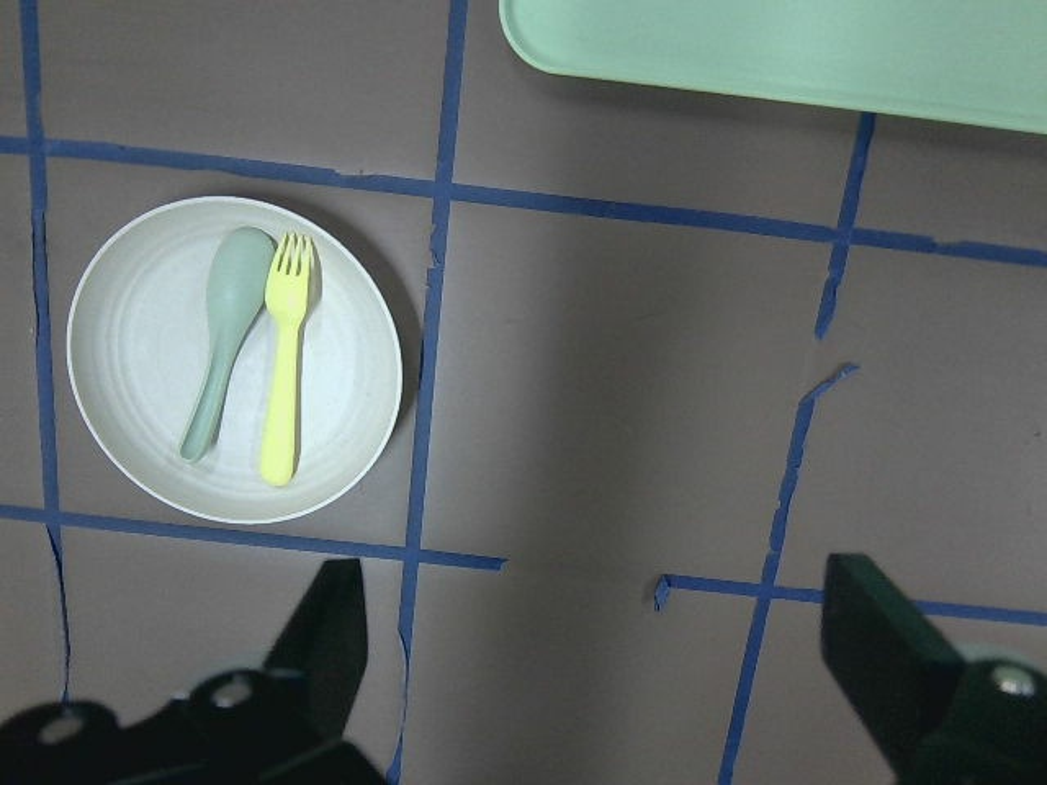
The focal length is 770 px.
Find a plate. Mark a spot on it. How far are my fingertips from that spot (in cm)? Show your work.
Where the fingertips would meet: pixel (592, 575), depth ≈ 15.9 cm
Plate: pixel (136, 331), depth ≈ 46.8 cm
Forward = object depth - fingertip depth = 46.8 - 15.9 = 30.9 cm
Right of the fingertips ≈ -25.6 cm
Down from the fingertips ≈ -7.5 cm
Straight-line distance = √(forward² + right² + down²) = √(30.9² + (-25.6)² + (-7.5)²) = 40.8 cm
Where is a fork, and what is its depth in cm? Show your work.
Position in the image: (292, 260)
Edge pixels: (273, 484), (292, 232)
Size in the image = √((292 - 273)² + (484 - 232)²) = 253 px
Actual size ≈ 15.7 cm
Depth = focal length × actual size / size in the image = 770 × 15.7 / 253 = 47.8 cm
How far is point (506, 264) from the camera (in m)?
0.458
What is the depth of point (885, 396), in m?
0.478
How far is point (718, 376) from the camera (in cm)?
47.5
